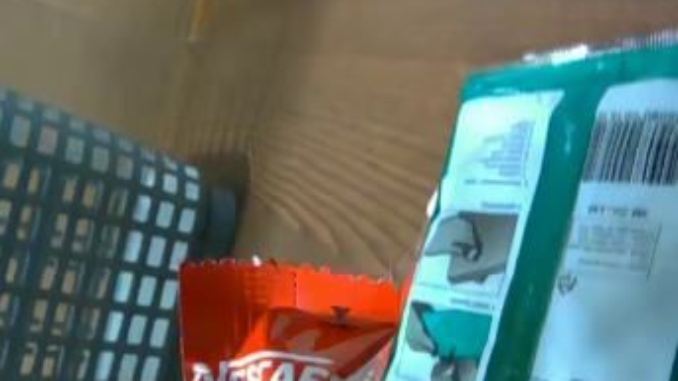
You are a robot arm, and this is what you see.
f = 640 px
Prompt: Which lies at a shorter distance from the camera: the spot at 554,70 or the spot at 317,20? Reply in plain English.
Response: The spot at 554,70 is the nearer one.

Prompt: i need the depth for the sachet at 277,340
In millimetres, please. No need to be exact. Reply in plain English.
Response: It's roughly 98 millimeters from the lens.

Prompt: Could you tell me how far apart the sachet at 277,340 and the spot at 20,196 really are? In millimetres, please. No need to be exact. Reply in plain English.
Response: roughly 459 millimeters

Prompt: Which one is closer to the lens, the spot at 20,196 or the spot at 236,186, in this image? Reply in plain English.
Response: The spot at 20,196 is nearer.

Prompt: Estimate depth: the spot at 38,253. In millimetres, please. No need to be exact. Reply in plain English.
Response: Its depth is about 496 millimeters.

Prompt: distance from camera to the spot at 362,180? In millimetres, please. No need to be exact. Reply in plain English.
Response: Looks like 458 millimeters.

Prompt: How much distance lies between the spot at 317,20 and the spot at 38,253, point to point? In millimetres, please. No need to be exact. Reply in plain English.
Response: Roughly 315 millimeters in a straight line.

